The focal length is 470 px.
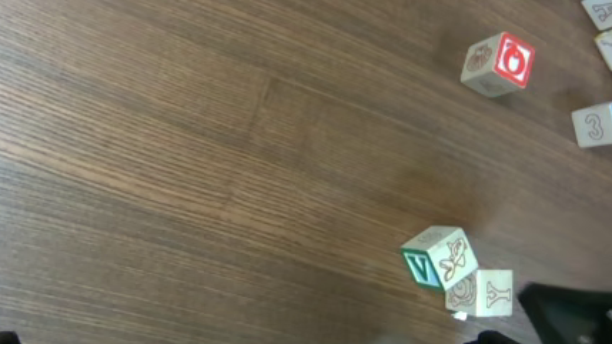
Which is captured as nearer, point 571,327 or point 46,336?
point 46,336

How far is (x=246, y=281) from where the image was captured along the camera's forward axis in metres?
0.271

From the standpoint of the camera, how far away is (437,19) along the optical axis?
34.5 cm

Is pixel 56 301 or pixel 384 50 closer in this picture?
pixel 56 301

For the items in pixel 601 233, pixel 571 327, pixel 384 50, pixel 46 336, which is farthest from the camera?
pixel 601 233

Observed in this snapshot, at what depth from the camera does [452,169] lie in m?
0.340

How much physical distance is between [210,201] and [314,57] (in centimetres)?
11.4

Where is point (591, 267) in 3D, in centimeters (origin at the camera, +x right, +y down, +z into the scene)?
(22.4, 7.6, 39.0)

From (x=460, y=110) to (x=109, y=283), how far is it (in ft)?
0.861

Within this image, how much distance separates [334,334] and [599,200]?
0.254 meters

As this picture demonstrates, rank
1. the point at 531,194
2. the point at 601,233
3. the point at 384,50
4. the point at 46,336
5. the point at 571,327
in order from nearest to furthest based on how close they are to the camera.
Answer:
the point at 46,336
the point at 571,327
the point at 384,50
the point at 531,194
the point at 601,233

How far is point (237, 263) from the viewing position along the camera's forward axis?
0.270m

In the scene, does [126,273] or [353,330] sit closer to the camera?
[126,273]

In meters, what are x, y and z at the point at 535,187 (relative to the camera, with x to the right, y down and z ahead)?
(0.172, 0.012, 0.371)

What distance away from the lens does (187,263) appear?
258 millimetres

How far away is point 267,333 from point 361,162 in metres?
0.124

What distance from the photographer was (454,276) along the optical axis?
0.296 meters

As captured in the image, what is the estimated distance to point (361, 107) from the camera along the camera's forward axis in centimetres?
31.4

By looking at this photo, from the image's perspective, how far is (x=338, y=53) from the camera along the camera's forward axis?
31.0cm

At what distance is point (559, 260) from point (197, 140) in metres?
0.293

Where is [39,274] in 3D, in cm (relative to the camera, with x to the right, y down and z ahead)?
(-13.9, 5.4, 22.5)

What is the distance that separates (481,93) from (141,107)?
24.1 cm

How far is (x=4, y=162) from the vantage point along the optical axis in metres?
0.222
